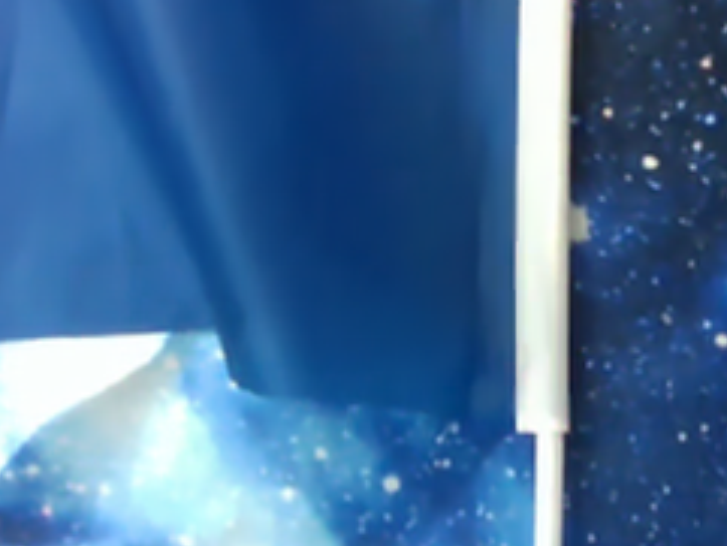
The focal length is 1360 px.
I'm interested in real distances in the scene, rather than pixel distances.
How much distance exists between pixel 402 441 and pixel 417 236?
41 millimetres

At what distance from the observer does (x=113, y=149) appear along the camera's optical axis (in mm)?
284

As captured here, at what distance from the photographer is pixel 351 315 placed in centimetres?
27.2

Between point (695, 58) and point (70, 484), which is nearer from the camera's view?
point (695, 58)

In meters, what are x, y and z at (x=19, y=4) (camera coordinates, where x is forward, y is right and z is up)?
(0.288, -0.069, 0.054)

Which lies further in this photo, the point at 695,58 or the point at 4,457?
the point at 4,457

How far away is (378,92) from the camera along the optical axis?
274 millimetres

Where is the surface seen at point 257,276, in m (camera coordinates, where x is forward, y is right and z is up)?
(0.276, -0.021, -0.001)

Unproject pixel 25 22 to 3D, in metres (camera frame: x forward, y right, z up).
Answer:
(0.287, -0.068, 0.051)

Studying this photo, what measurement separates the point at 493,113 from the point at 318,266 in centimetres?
4.6

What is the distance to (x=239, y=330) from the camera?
276 mm

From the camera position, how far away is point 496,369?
0.883 ft

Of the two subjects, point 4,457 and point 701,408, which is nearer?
point 701,408

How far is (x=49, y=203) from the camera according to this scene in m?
0.287

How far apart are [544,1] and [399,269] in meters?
0.061

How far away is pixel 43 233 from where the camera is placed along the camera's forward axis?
287 mm

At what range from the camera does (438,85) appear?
27.2cm

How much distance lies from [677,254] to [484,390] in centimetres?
4.7

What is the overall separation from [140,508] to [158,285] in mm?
45

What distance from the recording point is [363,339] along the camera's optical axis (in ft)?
0.893

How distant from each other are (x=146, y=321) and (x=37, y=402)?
2.7 cm
